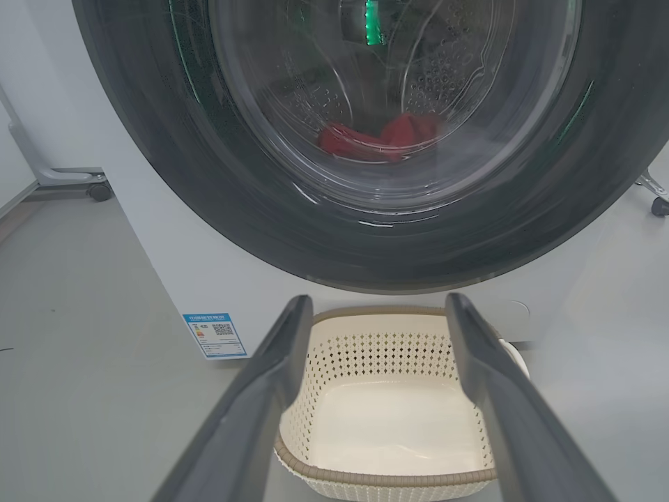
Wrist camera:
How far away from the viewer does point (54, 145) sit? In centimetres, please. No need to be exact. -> 93 centimeters
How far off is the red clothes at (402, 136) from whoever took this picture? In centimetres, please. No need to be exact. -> 39 centimeters
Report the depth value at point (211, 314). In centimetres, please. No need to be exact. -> 47 centimeters
